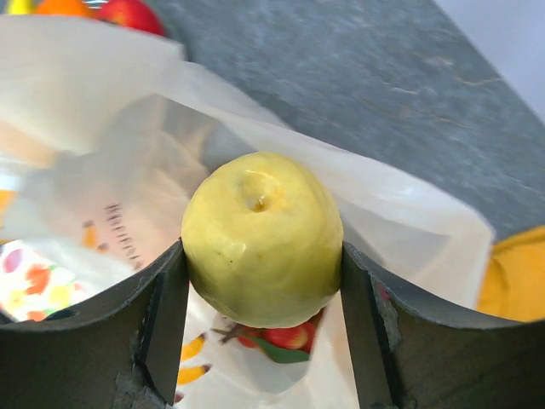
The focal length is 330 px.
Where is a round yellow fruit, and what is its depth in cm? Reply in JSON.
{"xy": [262, 239], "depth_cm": 11.9}
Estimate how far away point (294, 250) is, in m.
0.120
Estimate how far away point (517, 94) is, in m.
0.452
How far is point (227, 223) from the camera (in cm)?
12.2
